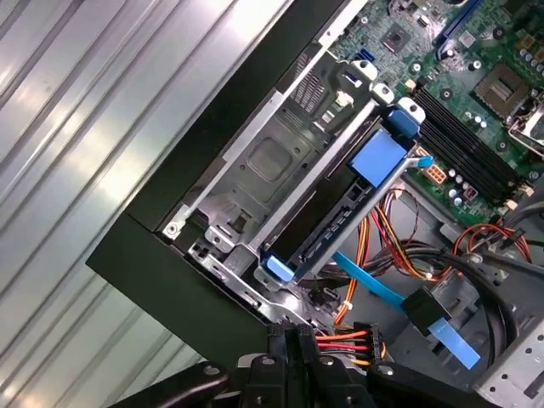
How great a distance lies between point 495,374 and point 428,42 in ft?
0.927

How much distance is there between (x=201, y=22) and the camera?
331 mm

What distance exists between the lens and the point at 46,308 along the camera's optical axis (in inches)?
13.88

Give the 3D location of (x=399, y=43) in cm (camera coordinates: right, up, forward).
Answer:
(12.0, 15.6, 31.5)

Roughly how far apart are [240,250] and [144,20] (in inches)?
10.73

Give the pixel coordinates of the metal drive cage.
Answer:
(264,173)

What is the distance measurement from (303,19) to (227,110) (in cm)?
5.8

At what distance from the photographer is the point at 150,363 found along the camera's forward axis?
1.171 ft

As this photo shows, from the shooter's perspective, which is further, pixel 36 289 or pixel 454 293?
pixel 36 289

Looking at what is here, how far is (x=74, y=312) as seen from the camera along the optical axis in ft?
1.159

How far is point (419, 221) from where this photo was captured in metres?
0.340

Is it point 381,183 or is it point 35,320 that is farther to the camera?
point 35,320

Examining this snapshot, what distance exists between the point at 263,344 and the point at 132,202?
0.330 feet

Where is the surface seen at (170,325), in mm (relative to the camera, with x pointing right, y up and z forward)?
(-54, -62, 176)

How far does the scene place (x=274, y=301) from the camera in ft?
0.609

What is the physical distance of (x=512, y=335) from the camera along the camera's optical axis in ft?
0.743

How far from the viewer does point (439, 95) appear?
1.050 feet

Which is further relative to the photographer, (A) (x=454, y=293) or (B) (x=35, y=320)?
(B) (x=35, y=320)
